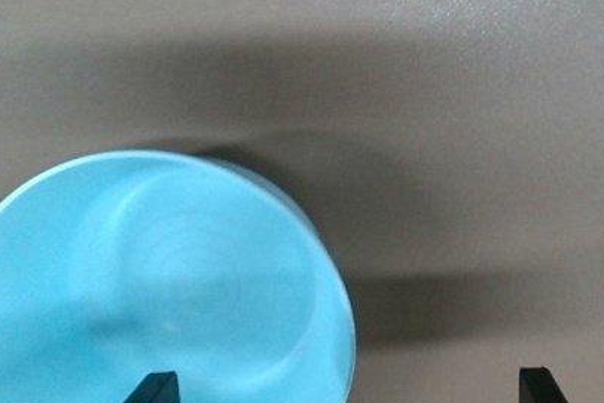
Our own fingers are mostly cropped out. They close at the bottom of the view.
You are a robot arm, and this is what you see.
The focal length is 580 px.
Measure how far the blue bowl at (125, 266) is from the gripper's fingertips.

About 99 millimetres from the blue bowl.

